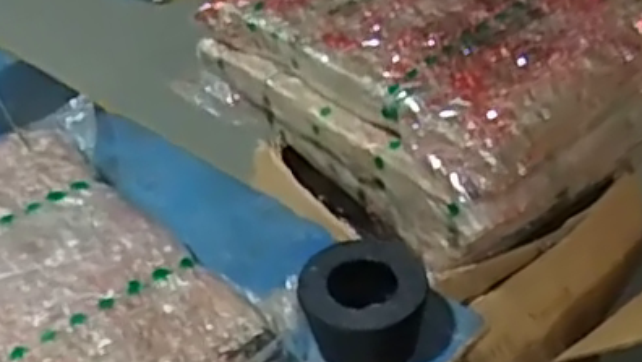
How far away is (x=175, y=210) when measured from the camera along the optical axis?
1.084 m

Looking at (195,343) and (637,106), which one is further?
(637,106)

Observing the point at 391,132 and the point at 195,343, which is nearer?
the point at 195,343

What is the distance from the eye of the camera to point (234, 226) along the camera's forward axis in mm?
1055

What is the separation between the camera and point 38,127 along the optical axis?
1.169 metres

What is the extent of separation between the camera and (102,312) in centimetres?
85.8

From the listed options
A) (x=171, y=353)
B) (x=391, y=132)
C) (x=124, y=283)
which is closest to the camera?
(x=171, y=353)

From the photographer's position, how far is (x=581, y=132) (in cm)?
95.5

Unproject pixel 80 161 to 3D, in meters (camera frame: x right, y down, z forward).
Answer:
(-0.284, -0.022, 1.076)

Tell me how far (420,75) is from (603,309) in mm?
411

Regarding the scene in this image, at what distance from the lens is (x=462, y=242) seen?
959mm

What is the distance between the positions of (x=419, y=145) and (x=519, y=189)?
119 millimetres

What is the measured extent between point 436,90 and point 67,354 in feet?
1.545

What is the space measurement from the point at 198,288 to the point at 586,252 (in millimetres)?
483

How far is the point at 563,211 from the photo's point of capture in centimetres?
106.0

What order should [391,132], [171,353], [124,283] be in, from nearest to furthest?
[171,353]
[124,283]
[391,132]

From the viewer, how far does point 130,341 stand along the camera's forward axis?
0.822 m

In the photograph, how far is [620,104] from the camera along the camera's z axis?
3.348 feet

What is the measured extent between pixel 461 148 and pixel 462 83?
109mm

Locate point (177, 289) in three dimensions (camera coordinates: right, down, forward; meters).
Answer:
(-0.139, 0.106, 0.877)

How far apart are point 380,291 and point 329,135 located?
298mm

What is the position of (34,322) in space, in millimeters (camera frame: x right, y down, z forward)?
(-270, 134, 853)

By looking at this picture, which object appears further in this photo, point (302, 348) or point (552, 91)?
point (552, 91)
